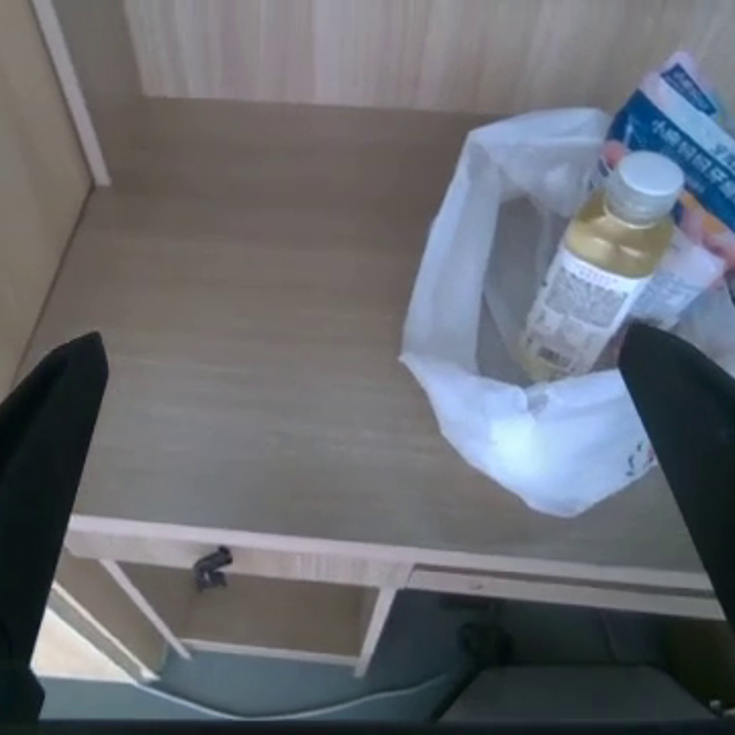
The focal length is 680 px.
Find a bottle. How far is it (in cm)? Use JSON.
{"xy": [613, 248], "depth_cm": 41.9}
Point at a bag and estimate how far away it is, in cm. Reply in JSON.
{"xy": [550, 437], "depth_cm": 39.1}
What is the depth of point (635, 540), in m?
0.458
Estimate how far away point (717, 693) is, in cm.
95.6
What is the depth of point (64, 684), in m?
1.073
